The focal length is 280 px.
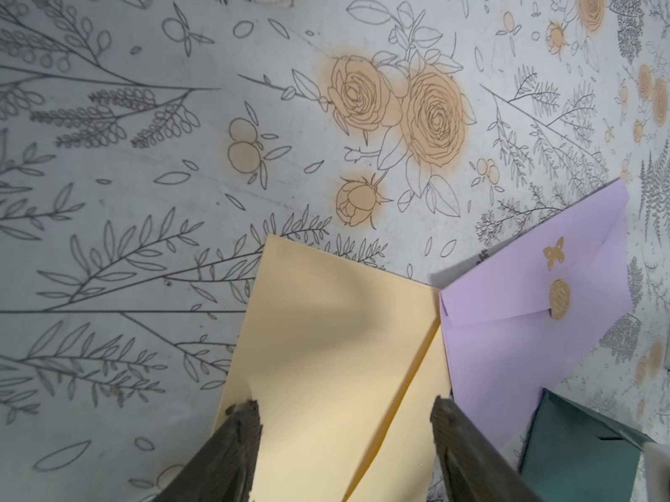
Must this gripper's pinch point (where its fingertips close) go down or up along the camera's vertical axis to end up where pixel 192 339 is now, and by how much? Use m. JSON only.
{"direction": "up", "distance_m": 0.025}

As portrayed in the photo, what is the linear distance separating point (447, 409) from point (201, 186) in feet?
0.322

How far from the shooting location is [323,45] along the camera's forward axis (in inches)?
4.07

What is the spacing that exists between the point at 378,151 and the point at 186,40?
0.072 metres

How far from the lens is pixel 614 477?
0.819 ft

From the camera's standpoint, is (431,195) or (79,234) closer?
(79,234)

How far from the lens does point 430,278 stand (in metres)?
0.134

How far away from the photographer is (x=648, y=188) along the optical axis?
9.94 inches

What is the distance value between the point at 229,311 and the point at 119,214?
0.040 m

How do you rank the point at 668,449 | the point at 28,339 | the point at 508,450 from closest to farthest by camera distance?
1. the point at 28,339
2. the point at 668,449
3. the point at 508,450

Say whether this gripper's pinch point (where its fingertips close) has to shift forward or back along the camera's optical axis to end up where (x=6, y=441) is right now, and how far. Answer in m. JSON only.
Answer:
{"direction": "back", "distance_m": 0.023}

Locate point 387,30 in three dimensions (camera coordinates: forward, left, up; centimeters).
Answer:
(11.5, -2.1, 8.4)

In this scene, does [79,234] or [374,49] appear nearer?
[79,234]

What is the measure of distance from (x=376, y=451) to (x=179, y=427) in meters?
0.083

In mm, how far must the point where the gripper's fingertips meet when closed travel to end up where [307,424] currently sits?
22

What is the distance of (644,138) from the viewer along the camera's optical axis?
24.2cm

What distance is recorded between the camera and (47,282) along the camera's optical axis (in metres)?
0.074

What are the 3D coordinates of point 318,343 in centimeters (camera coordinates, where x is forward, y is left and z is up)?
(10.9, 0.6, -3.3)

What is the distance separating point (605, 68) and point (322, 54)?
0.231 metres

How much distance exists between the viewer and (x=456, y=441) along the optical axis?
74mm

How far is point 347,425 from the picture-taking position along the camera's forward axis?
11.7cm

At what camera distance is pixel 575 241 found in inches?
7.65

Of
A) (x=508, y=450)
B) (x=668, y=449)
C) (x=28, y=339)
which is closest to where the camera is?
(x=28, y=339)

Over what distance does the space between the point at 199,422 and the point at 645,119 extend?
14.99 inches

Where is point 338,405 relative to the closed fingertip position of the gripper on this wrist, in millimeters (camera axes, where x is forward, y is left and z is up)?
(20, 1, -8)

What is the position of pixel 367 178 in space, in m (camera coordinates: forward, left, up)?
(0.115, -0.013, 0.027)

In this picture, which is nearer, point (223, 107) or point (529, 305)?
point (223, 107)
